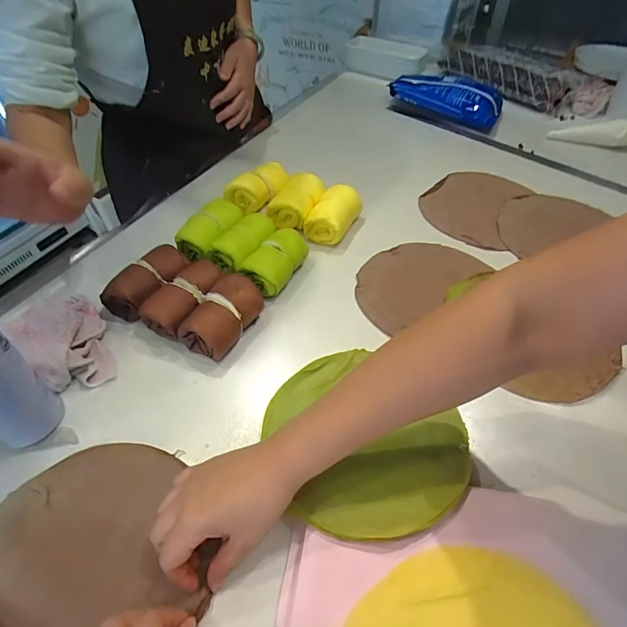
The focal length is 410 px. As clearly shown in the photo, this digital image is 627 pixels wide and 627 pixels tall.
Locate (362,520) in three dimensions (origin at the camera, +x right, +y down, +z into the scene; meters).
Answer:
(0.042, 0.177, 0.353)

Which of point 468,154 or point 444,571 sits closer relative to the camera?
point 444,571

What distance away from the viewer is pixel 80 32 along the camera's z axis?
0.581 m

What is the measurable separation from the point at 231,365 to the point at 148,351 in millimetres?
108

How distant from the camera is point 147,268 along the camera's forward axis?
540 millimetres

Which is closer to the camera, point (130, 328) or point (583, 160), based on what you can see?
point (130, 328)

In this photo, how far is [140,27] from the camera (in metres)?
0.566

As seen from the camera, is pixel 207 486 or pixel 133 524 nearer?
pixel 207 486

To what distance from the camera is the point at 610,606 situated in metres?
0.330

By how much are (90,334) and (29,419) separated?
0.424 ft

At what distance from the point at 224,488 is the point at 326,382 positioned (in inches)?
7.00

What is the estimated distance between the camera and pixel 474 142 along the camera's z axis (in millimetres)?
870

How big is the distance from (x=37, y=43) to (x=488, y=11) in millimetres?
2240

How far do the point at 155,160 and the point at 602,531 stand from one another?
0.825 meters

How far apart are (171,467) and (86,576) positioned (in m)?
0.109

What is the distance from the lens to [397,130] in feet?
3.011

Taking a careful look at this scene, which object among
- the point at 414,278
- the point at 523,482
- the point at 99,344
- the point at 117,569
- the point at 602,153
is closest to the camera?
the point at 117,569

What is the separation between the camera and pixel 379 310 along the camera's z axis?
21.87 inches

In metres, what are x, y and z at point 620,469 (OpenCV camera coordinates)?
(0.313, 0.159, 0.421)

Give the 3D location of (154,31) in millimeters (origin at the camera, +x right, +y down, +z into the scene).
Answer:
(-231, -409, 600)

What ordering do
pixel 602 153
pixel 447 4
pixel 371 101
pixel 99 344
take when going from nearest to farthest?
1. pixel 99 344
2. pixel 602 153
3. pixel 371 101
4. pixel 447 4

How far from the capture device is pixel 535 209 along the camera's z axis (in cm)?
70.5

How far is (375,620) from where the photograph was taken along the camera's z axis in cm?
31.5
